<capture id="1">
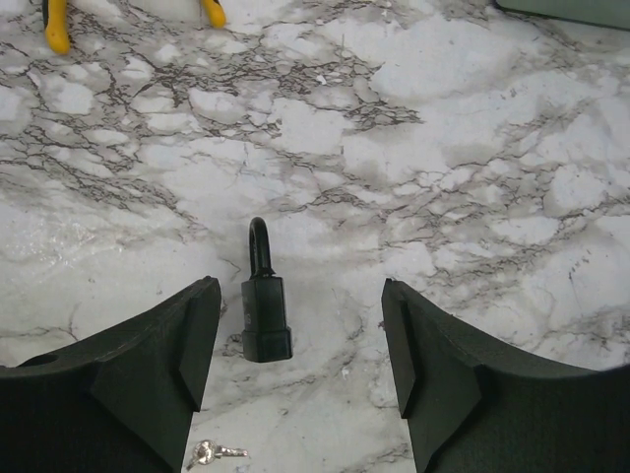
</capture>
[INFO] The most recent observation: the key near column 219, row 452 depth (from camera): 25.7 centimeters.
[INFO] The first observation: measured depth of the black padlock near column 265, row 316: 21.9 centimeters.
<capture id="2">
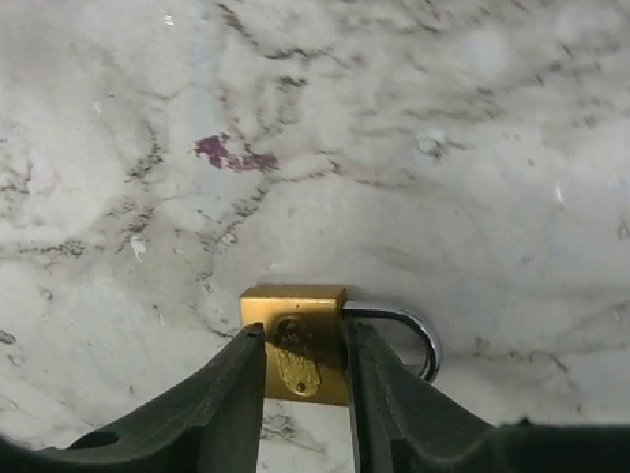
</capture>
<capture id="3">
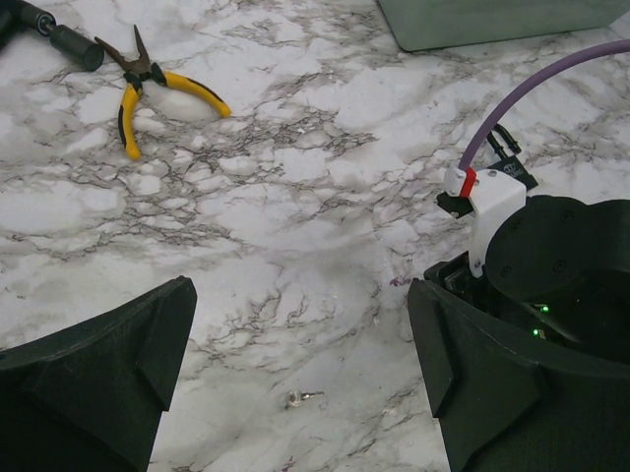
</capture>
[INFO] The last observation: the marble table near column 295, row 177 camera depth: 41.6 centimeters.
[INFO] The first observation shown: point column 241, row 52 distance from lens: 28.3 centimeters.
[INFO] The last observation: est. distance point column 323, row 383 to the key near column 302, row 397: 2.3 centimeters.
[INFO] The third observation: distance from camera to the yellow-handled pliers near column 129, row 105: 38.2 centimeters.
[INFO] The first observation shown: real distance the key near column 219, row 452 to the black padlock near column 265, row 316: 11.3 centimeters.
